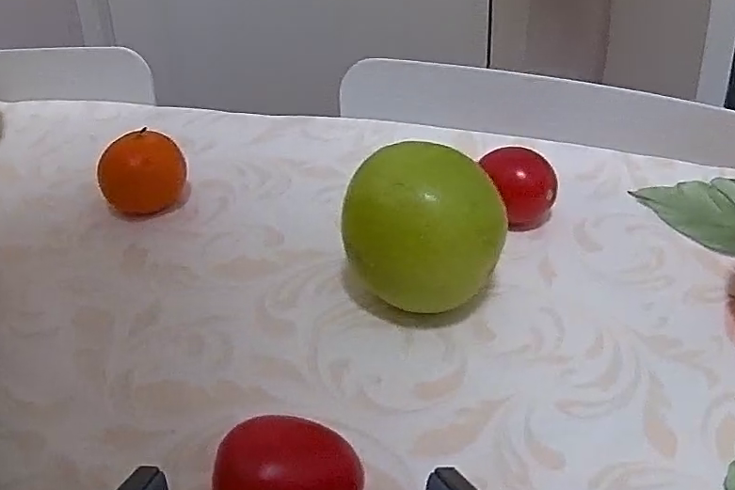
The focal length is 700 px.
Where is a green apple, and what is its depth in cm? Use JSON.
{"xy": [421, 219], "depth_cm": 19.7}
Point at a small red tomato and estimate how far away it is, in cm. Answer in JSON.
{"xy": [290, 478], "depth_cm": 15.5}
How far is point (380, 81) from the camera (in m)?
0.309
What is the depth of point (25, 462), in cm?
18.9
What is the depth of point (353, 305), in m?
0.232
